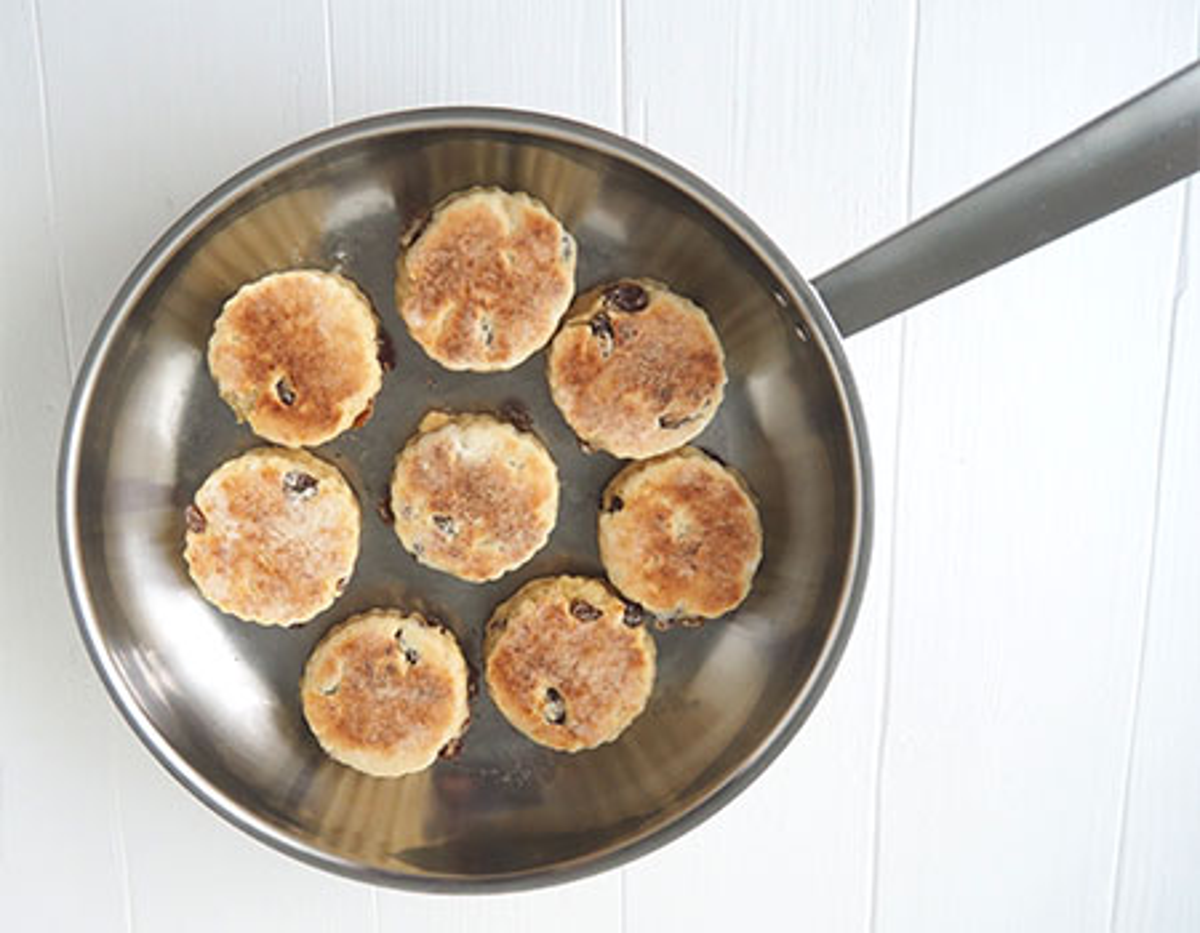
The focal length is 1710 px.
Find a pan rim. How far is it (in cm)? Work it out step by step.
Location: (457, 123)
Edges: (57, 483), (865, 499)
Span in pixels = √((865 - 57)² + (499 - 483)²) = 808 px
True span ≈ 27.7 cm
Depth = focal length × true span / span in pixels = 1710 × 27.7 / 808 = 58.6 cm
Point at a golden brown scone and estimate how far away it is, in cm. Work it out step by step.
Location: (486, 281)
Edges: (430, 355), (540, 203)
Span in pixels = √((540 - 430)² + (355 - 203)²) = 188 px
True span ≈ 6.7 cm
Depth = focal length × true span / span in pixels = 1710 × 6.7 / 188 = 60.9 cm
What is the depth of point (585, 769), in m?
0.651
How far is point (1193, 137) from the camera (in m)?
0.517
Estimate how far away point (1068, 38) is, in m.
0.642
